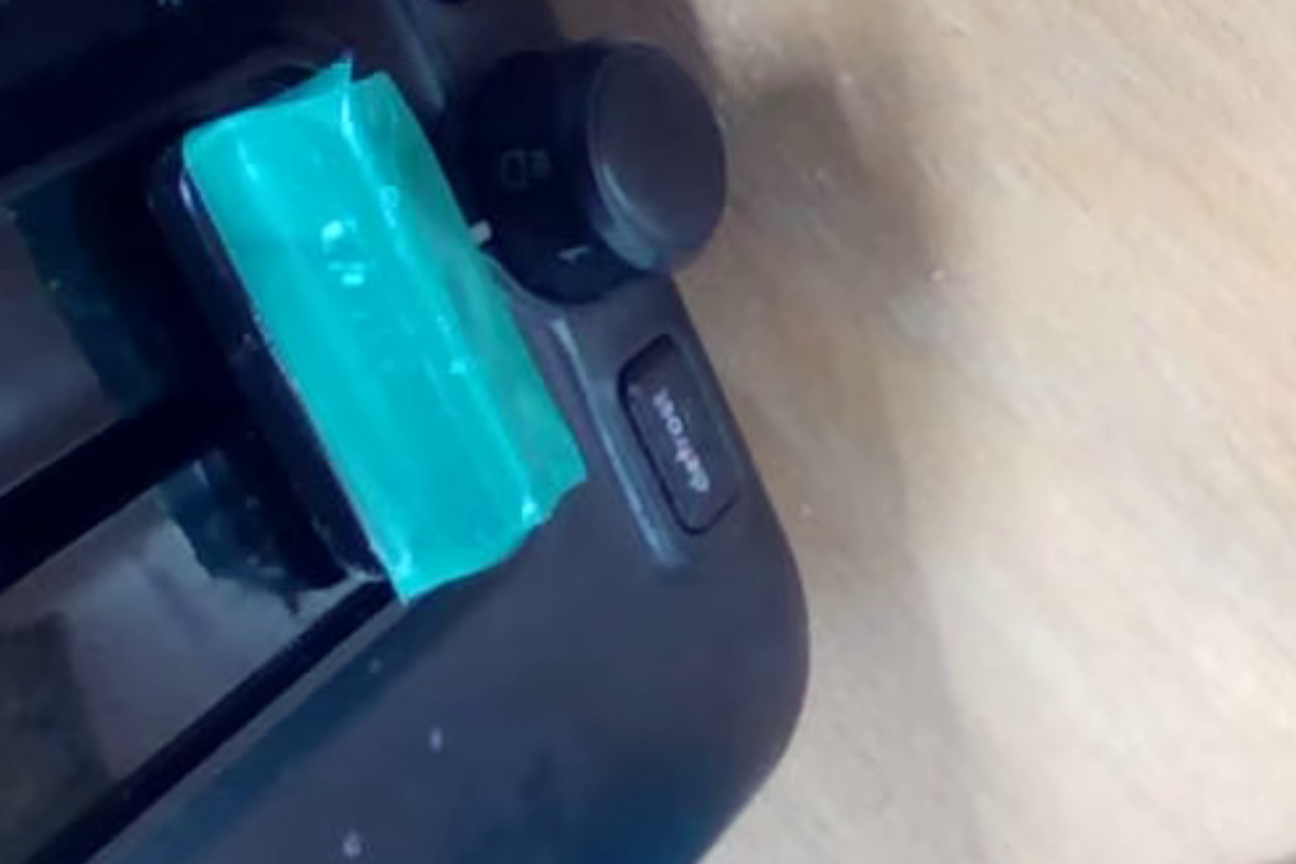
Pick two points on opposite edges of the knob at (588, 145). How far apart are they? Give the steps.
Physical span ≈ 3.3 cm
Endpoints: (556, 50), (632, 276)
Apparent span = √((632 − 556)² + (276 − 50)²) = 238 px
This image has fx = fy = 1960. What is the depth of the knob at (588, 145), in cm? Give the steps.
Depth = focal length × physical span ÷ apparent span = 1960 × 3.3 ÷ 238 = 27.2 cm
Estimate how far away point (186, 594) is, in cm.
23.6
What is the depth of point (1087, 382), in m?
0.32
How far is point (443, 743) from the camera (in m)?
0.27
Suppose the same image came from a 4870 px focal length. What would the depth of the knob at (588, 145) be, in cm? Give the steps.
Depth = focal length × physical span ÷ apparent span = 4870 × 3.3 ÷ 238 = 67.5 cm
